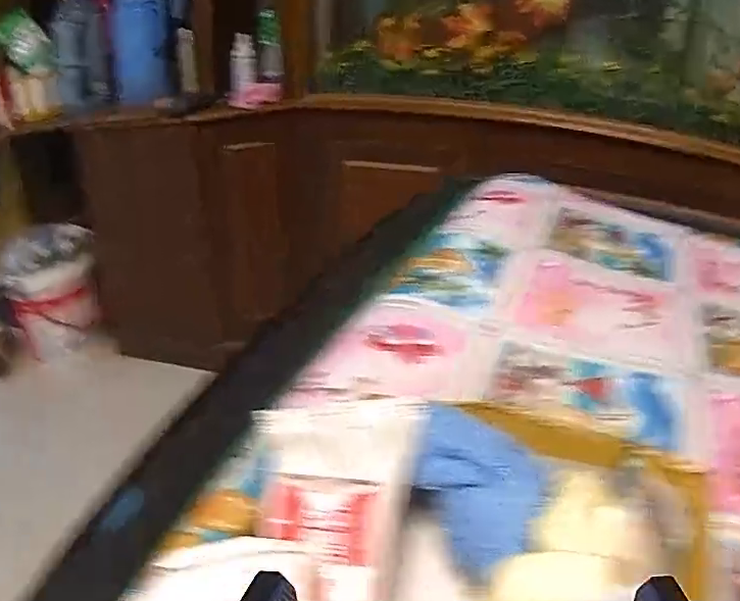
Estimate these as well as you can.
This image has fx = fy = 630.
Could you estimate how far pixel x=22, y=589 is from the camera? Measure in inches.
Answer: 42.9 in
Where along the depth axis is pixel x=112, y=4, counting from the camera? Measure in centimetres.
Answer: 146.2 cm
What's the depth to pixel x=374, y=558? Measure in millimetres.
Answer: 220 mm
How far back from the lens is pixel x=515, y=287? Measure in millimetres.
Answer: 504 mm
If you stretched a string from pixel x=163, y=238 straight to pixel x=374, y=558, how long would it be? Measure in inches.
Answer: 59.0 in
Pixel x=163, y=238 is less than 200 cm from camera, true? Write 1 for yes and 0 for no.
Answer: 1
